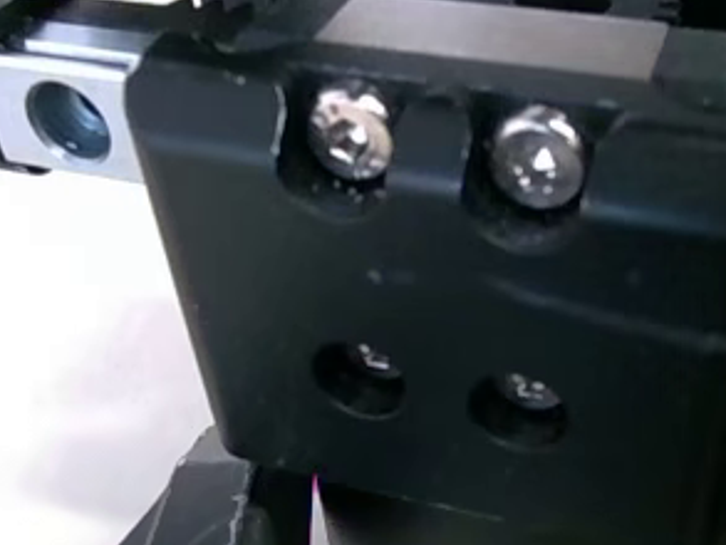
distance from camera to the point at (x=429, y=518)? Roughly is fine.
roughly 7 cm

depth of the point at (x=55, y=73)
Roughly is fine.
roughly 7 cm

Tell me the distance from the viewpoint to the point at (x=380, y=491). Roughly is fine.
roughly 7 cm

